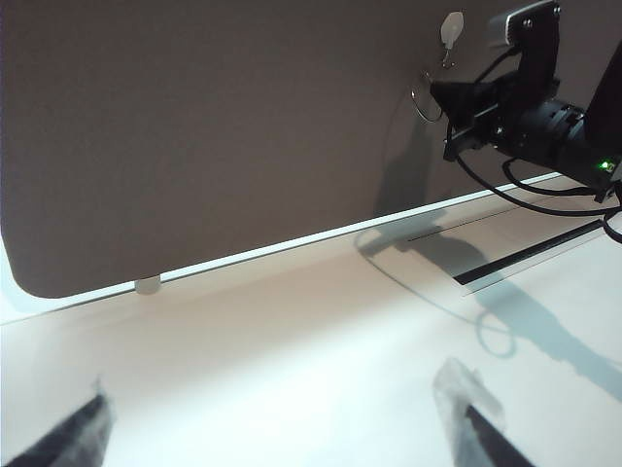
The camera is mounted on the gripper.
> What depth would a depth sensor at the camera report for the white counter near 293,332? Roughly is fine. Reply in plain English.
It's about 419 mm away.
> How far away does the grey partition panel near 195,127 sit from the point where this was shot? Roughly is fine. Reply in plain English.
349 mm from the camera.
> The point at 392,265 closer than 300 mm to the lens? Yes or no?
no
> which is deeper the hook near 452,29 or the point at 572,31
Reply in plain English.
the point at 572,31
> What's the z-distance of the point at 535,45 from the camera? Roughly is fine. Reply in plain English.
I'd say 362 mm.
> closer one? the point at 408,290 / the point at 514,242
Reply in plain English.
The point at 408,290 is closest.
